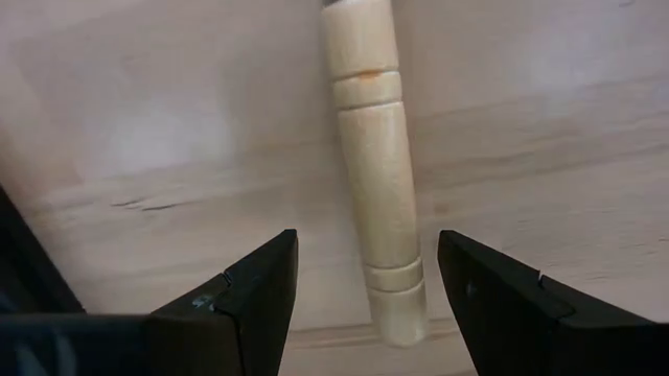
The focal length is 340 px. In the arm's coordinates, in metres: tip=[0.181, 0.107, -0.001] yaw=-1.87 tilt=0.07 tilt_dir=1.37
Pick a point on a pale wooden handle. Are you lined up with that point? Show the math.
Pale wooden handle: pixel (356, 19)
Where the gripper would land: (368, 249)
Gap right in the picture ≈ -0.004 m
Gap up in the picture ≈ 0.068 m
Picture right, in the arm's axes = (cos(yaw), sin(yaw)) = (cos(-1.87), sin(-1.87)) = (-0.295, -0.956)
Picture up, in the arm's axes = (-sin(yaw), cos(yaw)) = (0.956, -0.295)
Move = gap right × picture right + gap up × picture up = -0.004 × (-0.295, -0.956) + 0.068 × (0.956, -0.295) = (0.066, -0.016) m
Target = tip + move = (0.181, 0.107) + (0.066, -0.016) = (0.247, 0.091) m
Length of the move = √(0.066² + (-0.016)²) = 0.068 m
Lined up (within 0.02 m)? 0.068 ≥ 0.02, so no
